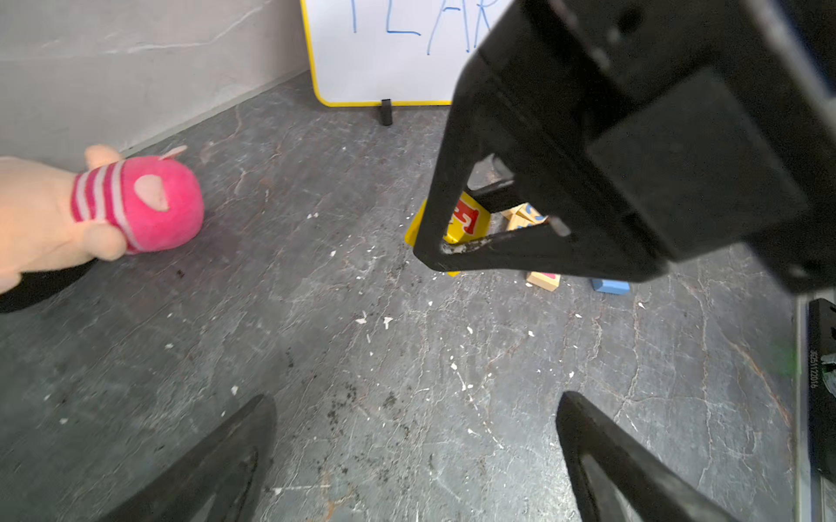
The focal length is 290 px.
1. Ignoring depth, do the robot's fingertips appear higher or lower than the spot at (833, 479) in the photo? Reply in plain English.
In the photo, the robot's fingertips appear higher than the spot at (833, 479).
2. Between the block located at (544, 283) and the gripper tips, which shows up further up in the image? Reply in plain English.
In the image, the block located at (544, 283) appears further up.
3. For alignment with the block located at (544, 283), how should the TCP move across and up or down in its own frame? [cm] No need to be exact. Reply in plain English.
Go 14 centimeters to the right and 8 centimeters down.
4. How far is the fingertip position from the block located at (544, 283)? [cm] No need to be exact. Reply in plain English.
Estimated at 26 centimeters.
